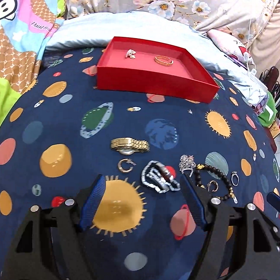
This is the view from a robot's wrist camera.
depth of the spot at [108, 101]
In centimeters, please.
21.2 centimeters

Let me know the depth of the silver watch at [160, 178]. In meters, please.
0.148 meters

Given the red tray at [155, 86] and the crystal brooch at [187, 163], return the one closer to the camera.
The crystal brooch

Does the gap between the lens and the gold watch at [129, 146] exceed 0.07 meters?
Yes

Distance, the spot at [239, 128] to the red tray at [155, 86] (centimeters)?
22.0 centimeters

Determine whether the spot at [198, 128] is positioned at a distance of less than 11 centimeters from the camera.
No

